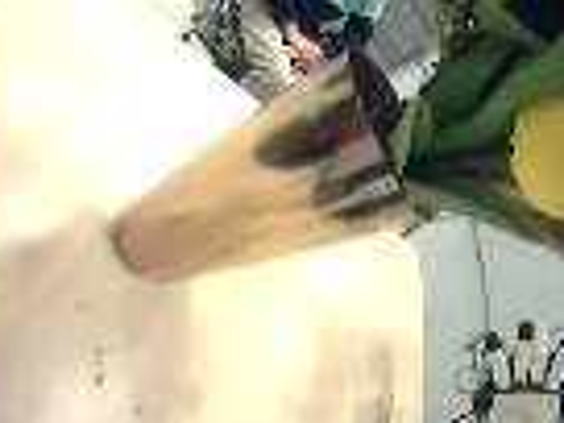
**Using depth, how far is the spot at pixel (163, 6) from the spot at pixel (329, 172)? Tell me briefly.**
Just about 183.2 cm.

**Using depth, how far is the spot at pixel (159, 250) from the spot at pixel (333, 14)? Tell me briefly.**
Just about 134.5 cm.

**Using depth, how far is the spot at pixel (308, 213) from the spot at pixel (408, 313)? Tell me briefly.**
Just about 86.4 cm.

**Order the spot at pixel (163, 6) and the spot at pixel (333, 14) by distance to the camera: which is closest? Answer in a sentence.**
The closer one is the spot at pixel (333, 14).

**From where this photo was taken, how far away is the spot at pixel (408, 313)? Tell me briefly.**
88.7 cm.

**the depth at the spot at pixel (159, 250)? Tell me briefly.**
About 23.8 cm from the camera.

